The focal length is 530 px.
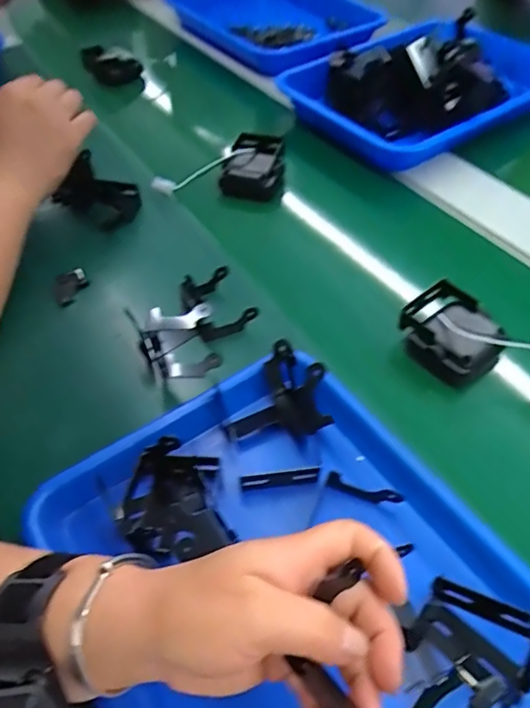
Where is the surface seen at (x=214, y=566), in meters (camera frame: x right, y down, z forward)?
(-0.023, 0.096, 0.237)

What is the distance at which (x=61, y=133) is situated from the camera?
55.2 cm

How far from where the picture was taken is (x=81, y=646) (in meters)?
0.24

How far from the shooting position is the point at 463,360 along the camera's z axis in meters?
0.44

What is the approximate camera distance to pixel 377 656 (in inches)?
9.40

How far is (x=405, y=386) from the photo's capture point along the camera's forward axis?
510 mm

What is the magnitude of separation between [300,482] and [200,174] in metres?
0.42

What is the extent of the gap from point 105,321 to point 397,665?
406mm

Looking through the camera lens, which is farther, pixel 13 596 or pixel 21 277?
pixel 21 277

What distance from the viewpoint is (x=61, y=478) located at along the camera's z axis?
371 mm

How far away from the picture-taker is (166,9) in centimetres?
100.9

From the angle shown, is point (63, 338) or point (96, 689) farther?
point (63, 338)

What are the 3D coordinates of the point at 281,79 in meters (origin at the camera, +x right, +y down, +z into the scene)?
(0.023, -0.381, 0.731)

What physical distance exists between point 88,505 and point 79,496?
11mm

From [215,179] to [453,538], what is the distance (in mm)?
478

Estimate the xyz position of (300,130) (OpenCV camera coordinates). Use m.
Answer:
(0.051, -0.321, 0.754)

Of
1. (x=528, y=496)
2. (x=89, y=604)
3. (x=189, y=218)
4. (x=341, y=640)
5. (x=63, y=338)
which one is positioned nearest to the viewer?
(x=341, y=640)

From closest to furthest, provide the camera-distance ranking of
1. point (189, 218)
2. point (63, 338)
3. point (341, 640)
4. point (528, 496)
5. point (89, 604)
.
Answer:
1. point (341, 640)
2. point (89, 604)
3. point (528, 496)
4. point (63, 338)
5. point (189, 218)

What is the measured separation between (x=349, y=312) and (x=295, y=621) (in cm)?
60.2

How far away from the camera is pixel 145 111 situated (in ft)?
2.97

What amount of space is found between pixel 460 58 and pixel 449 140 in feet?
0.40

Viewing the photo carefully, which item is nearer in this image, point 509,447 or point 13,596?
point 13,596

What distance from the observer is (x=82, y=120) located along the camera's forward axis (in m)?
0.57
